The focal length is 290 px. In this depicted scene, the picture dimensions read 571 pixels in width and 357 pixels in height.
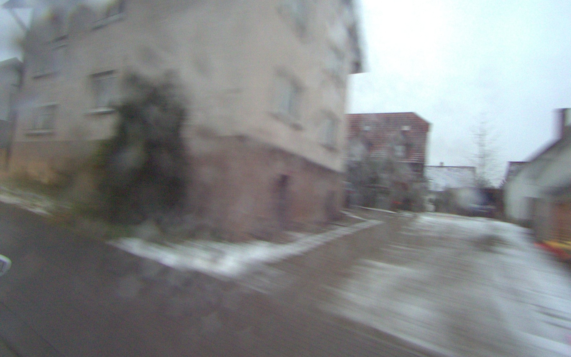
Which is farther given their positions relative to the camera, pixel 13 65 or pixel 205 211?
pixel 13 65

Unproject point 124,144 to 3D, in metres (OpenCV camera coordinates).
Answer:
(-3.10, -0.77, 5.60)

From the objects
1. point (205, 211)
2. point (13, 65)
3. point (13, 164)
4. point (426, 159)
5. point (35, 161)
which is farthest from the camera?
point (13, 65)

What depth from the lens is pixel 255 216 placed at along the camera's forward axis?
758 centimetres

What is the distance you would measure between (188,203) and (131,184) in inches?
71.4

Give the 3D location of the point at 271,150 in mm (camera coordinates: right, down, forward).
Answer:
(-424, -950, 8136)

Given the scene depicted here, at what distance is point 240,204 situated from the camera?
23.0ft

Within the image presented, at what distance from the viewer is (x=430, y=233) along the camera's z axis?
11422 mm

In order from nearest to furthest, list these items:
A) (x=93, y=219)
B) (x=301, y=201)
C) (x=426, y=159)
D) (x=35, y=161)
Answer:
(x=93, y=219) → (x=301, y=201) → (x=35, y=161) → (x=426, y=159)

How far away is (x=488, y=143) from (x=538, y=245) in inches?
967

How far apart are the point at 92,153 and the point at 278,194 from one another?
487 centimetres

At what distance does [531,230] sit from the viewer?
38.4 ft

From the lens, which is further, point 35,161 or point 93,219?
point 35,161

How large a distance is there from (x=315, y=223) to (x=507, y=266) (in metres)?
6.07

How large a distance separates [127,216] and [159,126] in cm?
183

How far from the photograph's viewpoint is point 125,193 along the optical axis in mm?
5592

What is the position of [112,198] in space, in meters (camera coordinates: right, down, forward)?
(-3.38, 0.22, 5.70)

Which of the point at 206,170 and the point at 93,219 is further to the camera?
the point at 206,170

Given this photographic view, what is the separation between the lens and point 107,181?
587 cm

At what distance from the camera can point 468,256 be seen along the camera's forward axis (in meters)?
7.61

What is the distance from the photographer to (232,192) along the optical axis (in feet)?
22.7

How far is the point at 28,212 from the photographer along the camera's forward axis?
672 centimetres

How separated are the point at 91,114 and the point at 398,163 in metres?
18.5
